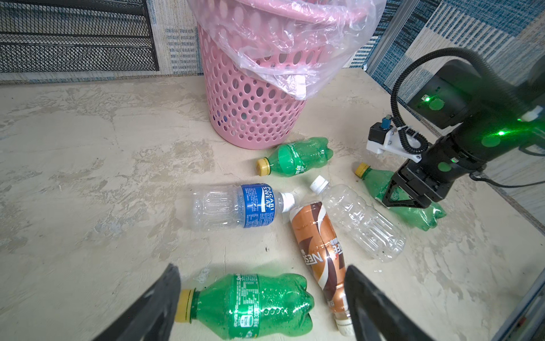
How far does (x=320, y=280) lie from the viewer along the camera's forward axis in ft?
0.867

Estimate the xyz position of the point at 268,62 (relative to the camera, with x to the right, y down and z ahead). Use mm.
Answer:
(8, -120, 240)

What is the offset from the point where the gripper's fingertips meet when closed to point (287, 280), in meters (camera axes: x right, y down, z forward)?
(0.032, 0.084, 0.144)

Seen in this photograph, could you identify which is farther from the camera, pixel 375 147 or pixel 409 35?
pixel 409 35

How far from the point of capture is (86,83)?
1.408 feet

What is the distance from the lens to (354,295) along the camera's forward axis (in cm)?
8.6

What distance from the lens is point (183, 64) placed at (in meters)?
0.515

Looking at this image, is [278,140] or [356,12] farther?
[278,140]

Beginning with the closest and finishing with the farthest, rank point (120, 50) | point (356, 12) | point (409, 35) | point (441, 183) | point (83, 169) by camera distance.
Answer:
point (356, 12) < point (441, 183) < point (83, 169) < point (120, 50) < point (409, 35)

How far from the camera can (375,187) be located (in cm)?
39.6

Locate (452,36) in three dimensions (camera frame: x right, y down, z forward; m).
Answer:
(0.561, -0.353, 0.561)

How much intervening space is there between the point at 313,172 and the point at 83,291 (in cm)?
39.5

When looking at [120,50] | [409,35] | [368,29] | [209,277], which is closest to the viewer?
[368,29]

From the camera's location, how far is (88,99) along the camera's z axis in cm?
40.3

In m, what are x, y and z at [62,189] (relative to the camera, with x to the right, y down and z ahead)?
(-0.306, 0.036, 0.292)

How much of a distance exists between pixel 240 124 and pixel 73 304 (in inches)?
12.36

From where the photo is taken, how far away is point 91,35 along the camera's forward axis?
39.1 cm

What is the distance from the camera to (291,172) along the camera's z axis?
35.7 cm

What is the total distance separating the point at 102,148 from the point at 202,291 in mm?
301

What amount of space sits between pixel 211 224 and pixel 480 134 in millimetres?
362

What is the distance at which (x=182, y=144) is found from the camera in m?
0.384

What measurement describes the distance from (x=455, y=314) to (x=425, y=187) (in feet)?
0.650

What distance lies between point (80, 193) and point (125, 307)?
17.8 cm

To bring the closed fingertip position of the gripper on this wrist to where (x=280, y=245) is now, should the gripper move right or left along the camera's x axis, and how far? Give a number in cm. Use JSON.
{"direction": "right", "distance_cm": 3.1}

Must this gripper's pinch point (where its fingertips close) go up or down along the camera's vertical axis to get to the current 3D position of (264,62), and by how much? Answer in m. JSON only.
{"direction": "up", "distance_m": 0.172}

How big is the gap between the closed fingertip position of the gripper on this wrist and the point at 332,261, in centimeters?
20.4

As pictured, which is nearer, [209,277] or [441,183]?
[209,277]
